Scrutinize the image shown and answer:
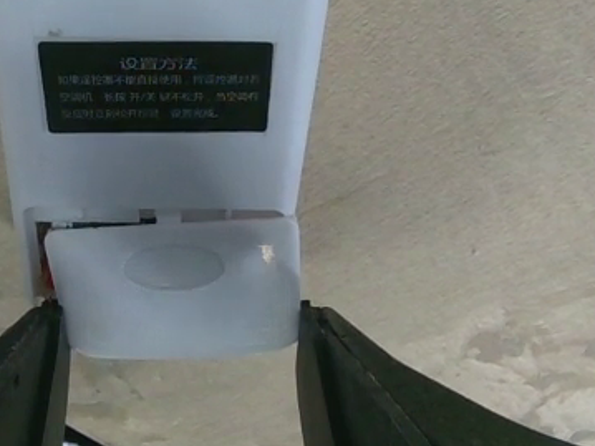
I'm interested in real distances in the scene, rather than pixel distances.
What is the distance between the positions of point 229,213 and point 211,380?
0.073 m

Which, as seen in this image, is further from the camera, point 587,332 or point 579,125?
point 587,332

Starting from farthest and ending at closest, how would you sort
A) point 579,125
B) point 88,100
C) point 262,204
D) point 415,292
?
point 415,292 > point 579,125 > point 262,204 > point 88,100

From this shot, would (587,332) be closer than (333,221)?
No

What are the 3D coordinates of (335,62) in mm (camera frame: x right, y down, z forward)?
(7, -30, 136)

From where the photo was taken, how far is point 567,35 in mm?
140

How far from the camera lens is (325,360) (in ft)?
0.376

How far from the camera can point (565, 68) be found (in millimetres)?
145

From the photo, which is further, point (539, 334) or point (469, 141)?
point (539, 334)

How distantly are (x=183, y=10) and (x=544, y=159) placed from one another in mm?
88

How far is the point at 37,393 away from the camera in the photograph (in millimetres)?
103

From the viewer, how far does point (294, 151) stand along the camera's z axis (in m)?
0.126

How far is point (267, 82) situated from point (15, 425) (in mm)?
63

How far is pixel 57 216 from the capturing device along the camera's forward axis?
12.7 cm

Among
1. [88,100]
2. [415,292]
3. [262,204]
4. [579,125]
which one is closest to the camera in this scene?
[88,100]

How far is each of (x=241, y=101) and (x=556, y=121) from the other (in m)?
0.071

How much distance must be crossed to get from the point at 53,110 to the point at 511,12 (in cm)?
8.4

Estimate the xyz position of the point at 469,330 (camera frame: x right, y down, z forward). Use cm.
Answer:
(4.3, 2.7, 19.1)

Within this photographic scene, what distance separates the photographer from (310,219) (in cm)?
16.0

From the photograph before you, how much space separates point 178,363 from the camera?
185mm

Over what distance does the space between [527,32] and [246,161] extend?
0.192ft

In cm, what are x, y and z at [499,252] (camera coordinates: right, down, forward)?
(4.6, 0.7, 17.4)

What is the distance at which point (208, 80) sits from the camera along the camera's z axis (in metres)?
0.113
